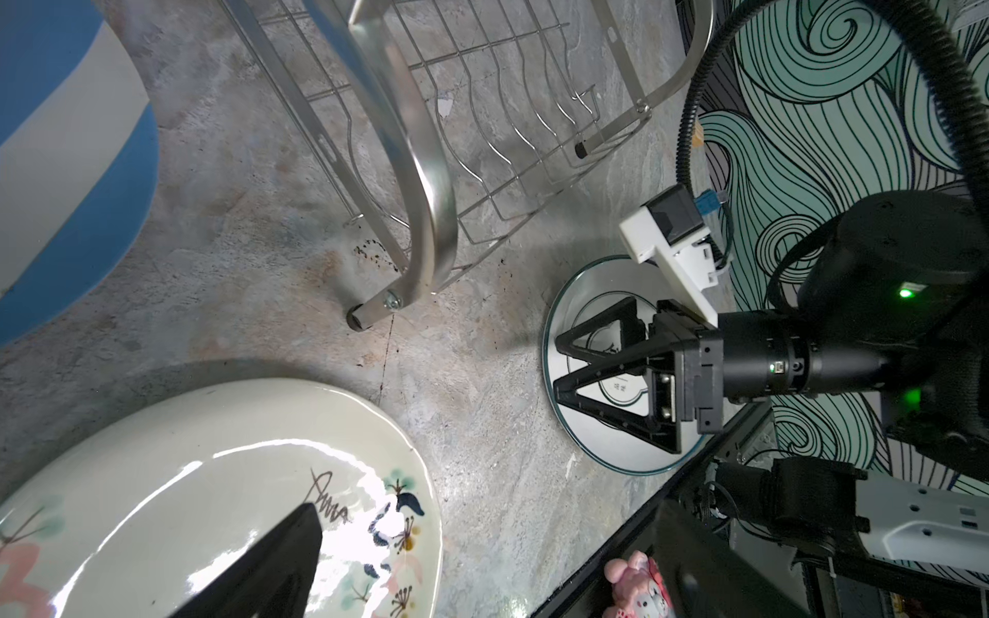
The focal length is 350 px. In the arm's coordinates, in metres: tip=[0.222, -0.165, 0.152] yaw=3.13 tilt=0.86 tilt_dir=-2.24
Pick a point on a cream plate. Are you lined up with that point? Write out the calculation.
Cream plate: at (214, 482)
Where the gripper would land, going straight down: (350, 448)
Offset right in the image ~ -0.062 m
Offset up in the image ~ -0.010 m
Image right, in the arm's axes = (cos(yaw), sin(yaw)) = (cos(3.13), sin(3.13)) = (-1.000, 0.012)
Image up, in the arm's axes = (-sin(yaw), cos(yaw)) = (-0.012, -1.000)
Move = offset right * image right + offset up * image up = -0.062 * (-1.000, 0.012) + (-0.010) * (-0.012, -1.000) = (0.062, 0.009) m
Target = tip + move = (0.222, -0.165) + (0.062, 0.009) = (0.284, -0.156) m
Length of the move = sqrt(0.062**2 + 0.009**2) = 0.063 m
Lined up (within 0.02 m)? 0.063 >= 0.02, so no
